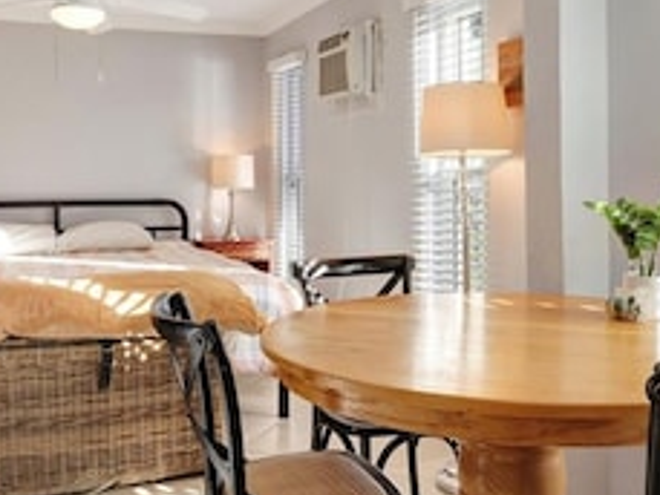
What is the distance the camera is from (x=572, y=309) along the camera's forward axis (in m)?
2.38

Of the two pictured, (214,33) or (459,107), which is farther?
(214,33)

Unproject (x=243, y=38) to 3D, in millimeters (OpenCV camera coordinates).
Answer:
(-703, -1713, 6566)

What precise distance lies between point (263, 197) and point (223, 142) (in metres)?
0.55

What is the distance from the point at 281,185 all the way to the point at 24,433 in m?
3.46

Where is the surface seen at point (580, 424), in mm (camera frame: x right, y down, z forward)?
(423, 294, 1419)

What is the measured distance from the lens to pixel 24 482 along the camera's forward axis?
3201mm

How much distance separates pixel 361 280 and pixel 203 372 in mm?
3059

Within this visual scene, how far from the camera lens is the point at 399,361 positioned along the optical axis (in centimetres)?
170

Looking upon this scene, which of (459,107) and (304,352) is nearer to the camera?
(304,352)

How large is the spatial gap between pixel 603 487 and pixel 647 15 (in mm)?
1583

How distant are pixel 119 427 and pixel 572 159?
202 centimetres

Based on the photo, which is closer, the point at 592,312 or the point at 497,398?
the point at 497,398

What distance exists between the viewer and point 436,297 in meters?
2.64

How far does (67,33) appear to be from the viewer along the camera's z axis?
6.05m

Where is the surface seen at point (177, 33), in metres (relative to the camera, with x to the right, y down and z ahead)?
(-1.20, -1.70, 6.34)

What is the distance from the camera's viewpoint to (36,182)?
6120 mm

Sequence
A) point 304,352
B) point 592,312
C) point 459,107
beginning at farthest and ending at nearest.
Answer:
point 459,107 > point 592,312 > point 304,352

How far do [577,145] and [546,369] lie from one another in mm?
1322

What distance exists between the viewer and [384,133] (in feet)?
15.0

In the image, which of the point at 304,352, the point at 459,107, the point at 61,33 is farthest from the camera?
the point at 61,33

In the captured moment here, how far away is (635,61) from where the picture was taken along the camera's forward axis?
2.65m

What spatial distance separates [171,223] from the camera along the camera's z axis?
21.2 ft
